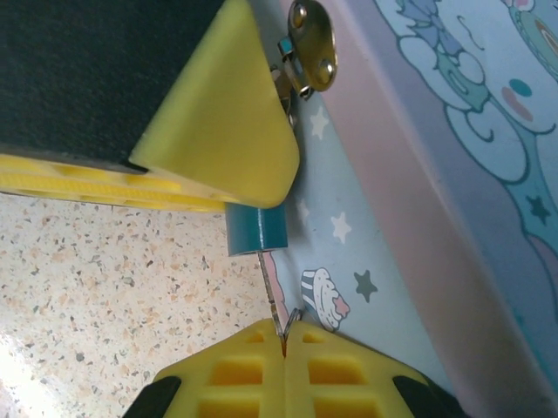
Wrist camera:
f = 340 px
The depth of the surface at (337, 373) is 73 mm.
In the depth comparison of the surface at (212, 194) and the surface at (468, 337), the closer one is the surface at (468, 337).
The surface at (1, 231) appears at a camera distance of 164 mm.
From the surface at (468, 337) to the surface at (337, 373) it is 32 mm.
